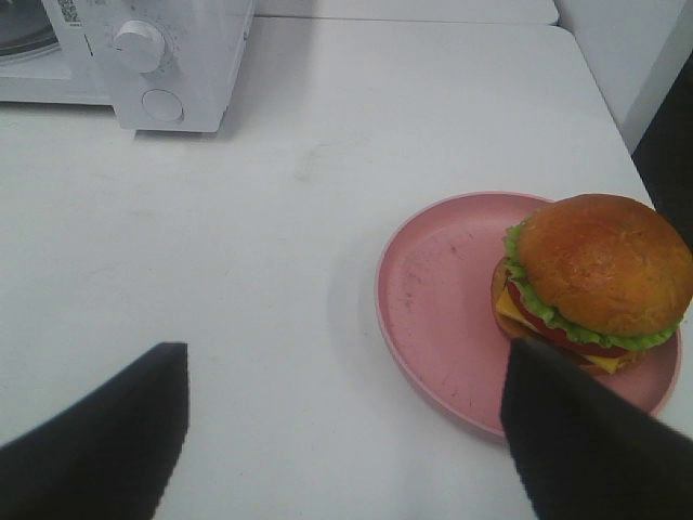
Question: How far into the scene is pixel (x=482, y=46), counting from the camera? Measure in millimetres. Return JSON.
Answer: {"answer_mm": 648}

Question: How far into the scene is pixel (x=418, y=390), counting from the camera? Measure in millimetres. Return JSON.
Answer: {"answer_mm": 357}

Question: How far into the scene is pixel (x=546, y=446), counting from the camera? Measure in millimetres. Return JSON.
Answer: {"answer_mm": 101}

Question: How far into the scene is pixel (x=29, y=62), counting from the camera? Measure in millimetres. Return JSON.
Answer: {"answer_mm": 475}

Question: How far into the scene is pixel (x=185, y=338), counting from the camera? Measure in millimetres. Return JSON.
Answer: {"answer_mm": 389}

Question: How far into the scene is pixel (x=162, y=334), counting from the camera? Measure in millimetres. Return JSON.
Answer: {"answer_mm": 392}

